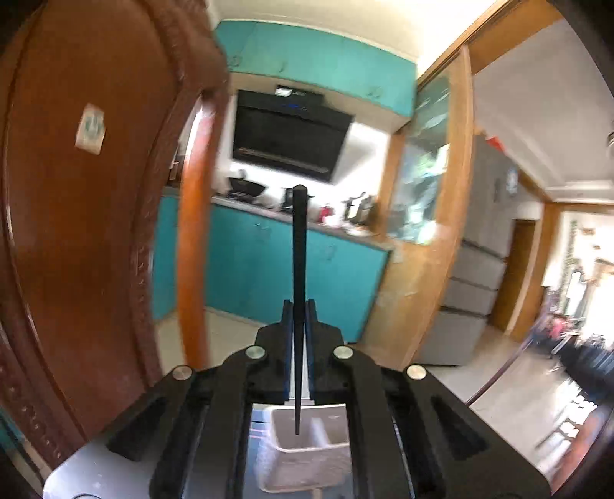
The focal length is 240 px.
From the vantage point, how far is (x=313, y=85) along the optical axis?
1431mm

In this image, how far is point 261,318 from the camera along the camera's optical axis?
155.6 centimetres

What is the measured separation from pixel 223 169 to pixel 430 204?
5.190 ft

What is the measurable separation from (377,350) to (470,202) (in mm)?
1173

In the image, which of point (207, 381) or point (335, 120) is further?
point (335, 120)

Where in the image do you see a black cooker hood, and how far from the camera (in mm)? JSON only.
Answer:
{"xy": [288, 142], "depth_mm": 1699}

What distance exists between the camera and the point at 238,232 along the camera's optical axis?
4.811ft

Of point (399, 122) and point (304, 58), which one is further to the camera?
point (399, 122)

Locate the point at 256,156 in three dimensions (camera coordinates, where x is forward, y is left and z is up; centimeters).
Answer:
(180.3, 32.9, 74.0)

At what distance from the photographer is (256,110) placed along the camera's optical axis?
1547 millimetres

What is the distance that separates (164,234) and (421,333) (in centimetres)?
130.7

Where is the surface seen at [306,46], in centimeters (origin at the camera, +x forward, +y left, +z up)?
(134.6, -7.9, 157.1)

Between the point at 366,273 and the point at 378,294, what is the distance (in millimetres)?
175

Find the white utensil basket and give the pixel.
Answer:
(303, 453)

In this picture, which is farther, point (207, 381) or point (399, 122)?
point (399, 122)

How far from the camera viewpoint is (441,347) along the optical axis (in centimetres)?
142.2

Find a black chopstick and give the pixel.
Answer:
(298, 246)

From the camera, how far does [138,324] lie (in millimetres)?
159

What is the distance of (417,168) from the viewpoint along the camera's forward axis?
1369mm

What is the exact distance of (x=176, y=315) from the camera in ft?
4.26
